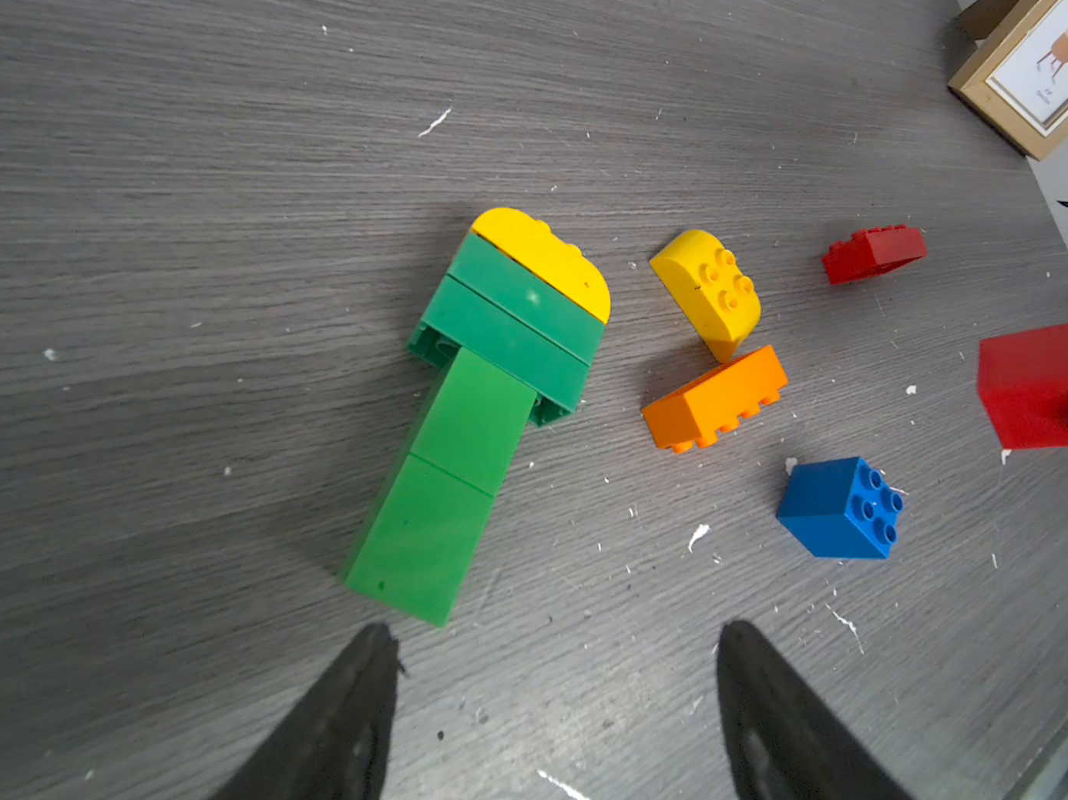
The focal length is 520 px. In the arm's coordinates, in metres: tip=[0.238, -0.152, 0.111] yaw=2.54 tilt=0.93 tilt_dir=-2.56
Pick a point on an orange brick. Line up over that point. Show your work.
Orange brick: at (706, 407)
Where the gripper would land: (449, 626)
Gap right in the image ≈ 0.105 m
Gap up in the image ≈ 0.075 m
Image right, in the arm's axes = (cos(yaw), sin(yaw)) = (cos(2.54), sin(2.54)) = (-0.824, 0.566)
Image up, in the arm's axes = (-sin(yaw), cos(yaw)) = (-0.566, -0.824)
Move = gap right × image right + gap up × image up = 0.105 × (-0.824, 0.566) + 0.075 × (-0.566, -0.824) = (-0.129, -0.002) m
New position = tip + move = (0.238, -0.152) + (-0.129, -0.002) = (0.109, -0.154) m
Length of the move = √((-0.129)² + (-0.002)²) = 0.129 m
Lined up to begin with (within 0.02 m)? 0.129 ≥ 0.02, so no
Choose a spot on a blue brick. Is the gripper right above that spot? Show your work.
Blue brick: at (840, 510)
Where the gripper would land: (449, 626)
Gap right in the image ≈ 0.177 m
Gap up in the image ≈ 0.038 m
Image right, in the arm's axes = (cos(yaw), sin(yaw)) = (cos(2.54), sin(2.54)) = (-0.824, 0.566)
Image up, in the arm's axes = (-sin(yaw), cos(yaw)) = (-0.566, -0.824)
Move = gap right × image right + gap up × image up = 0.177 × (-0.824, 0.566) + 0.038 × (-0.566, -0.824) = (-0.167, 0.069) m
New position = tip + move = (0.238, -0.152) + (-0.167, 0.069) = (0.071, -0.083) m
Length of the move = √((-0.167)² + 0.069²) = 0.181 m
Lined up (within 0.02 m)? 0.181 ≥ 0.02, so no
